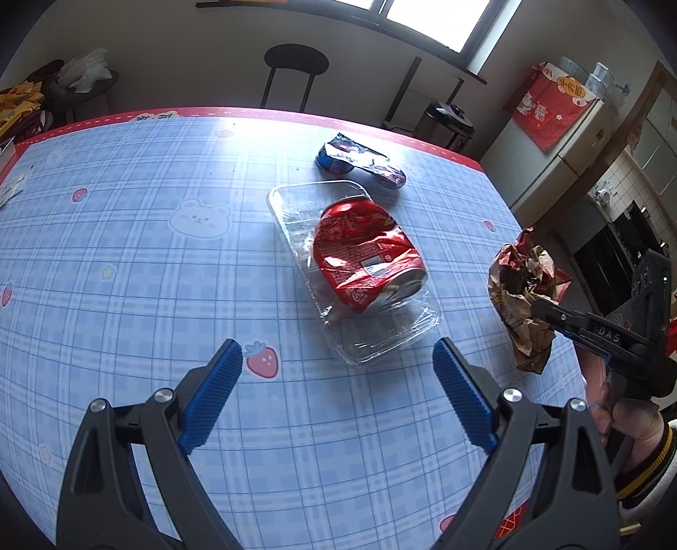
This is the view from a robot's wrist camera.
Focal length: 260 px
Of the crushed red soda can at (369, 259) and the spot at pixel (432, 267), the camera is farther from the spot at pixel (432, 267).
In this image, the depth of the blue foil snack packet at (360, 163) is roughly 0.322 meters.
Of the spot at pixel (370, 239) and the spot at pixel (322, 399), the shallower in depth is the spot at pixel (322, 399).
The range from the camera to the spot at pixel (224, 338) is 0.183 meters.
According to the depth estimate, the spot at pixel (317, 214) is 0.273 meters from the camera.
